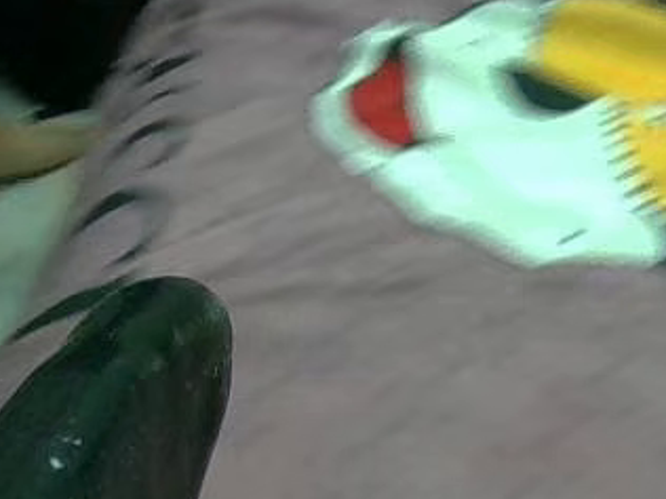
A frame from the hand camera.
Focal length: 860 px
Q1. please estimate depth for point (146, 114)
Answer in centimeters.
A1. 31.5

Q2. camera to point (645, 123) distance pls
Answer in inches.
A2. 11.2

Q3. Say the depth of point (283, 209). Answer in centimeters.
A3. 25.1

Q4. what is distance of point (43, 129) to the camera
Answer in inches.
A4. 38.9

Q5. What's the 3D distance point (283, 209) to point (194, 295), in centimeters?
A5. 15.4

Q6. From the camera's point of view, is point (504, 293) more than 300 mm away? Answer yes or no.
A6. No

